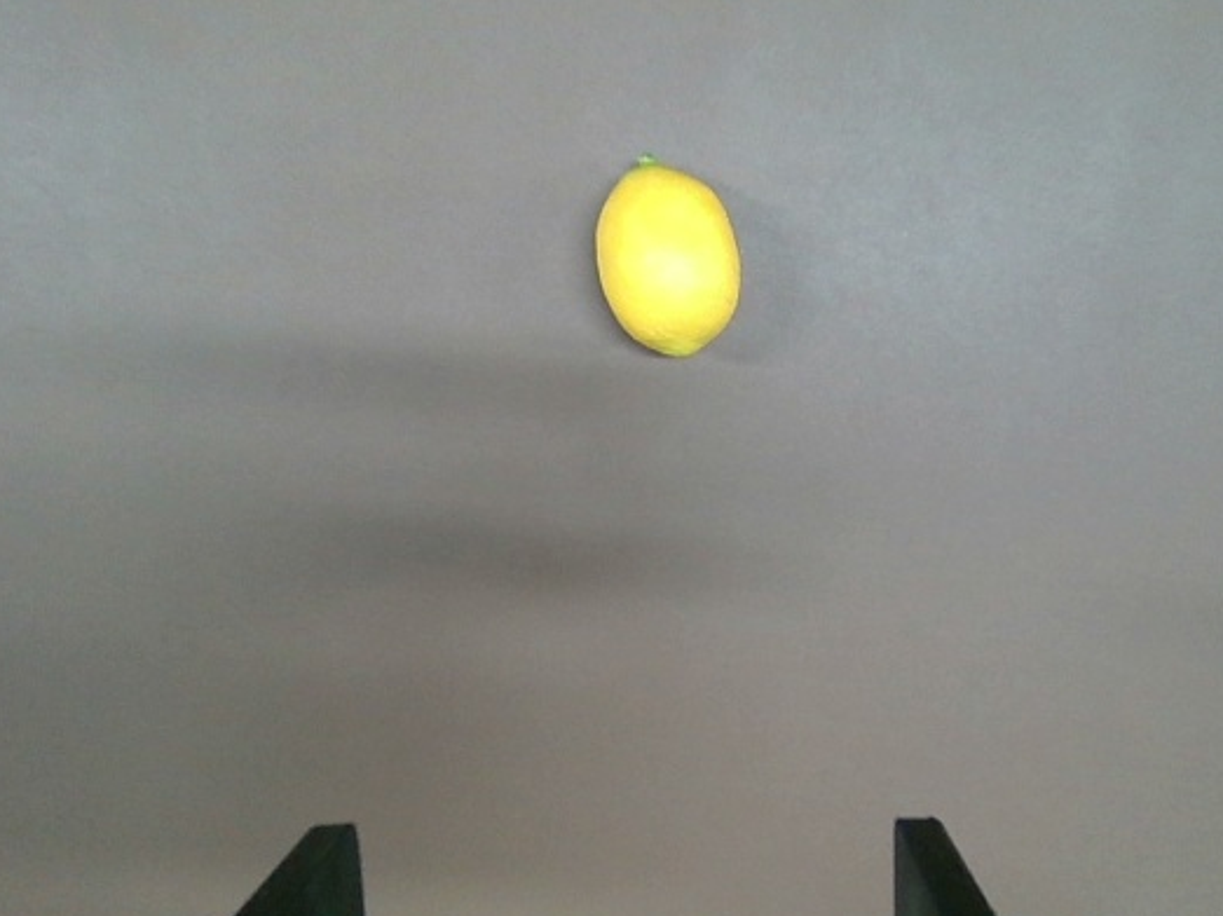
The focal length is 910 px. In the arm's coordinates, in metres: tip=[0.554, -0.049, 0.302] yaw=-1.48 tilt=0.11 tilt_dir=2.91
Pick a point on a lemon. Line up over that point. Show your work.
Lemon: at (666, 240)
Going straight down, the gripper lands at: (683, 490)
Offset right in the picture: about -0.005 m
Offset up in the picture: about 0.119 m
Picture right, in the arm's axes = (cos(yaw), sin(yaw)) = (cos(-1.48), sin(-1.48)) = (0.091, -0.996)
Picture up, in the arm's axes = (-sin(yaw), cos(yaw)) = (0.996, 0.091)
Move = offset right * picture right + offset up * picture up = -0.005 * (0.091, -0.996) + 0.119 * (0.996, 0.091) = (0.118, 0.016) m
Goal = tip + move = (0.554, -0.049) + (0.118, 0.016) = (0.672, -0.033) m
Distance to move = sqrt(0.118^2 + 0.016^2) = 0.119 m
Lined up already (within 0.02 m)? 0.119 >= 0.02, so no
